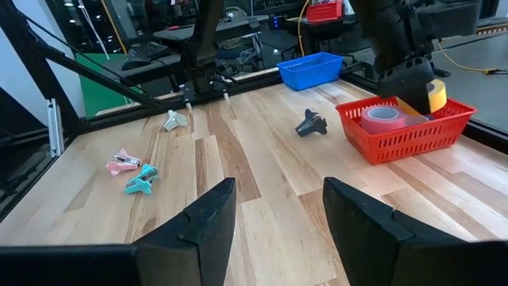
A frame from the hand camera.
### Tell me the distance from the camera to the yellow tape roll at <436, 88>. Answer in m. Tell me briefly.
0.350 m or so.

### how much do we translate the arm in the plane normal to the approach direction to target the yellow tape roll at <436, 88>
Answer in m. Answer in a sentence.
Shift 0.234 m right and 0.003 m up.

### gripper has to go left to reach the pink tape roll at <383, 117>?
no

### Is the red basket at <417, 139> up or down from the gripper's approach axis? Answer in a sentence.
It's down.

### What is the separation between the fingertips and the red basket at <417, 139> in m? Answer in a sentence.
That's about 0.309 m.

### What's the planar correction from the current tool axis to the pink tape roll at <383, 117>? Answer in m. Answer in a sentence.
It's 0.176 m right and 0.043 m down.

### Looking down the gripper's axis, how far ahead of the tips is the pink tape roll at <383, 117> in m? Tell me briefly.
The pink tape roll at <383, 117>: 0.275 m.

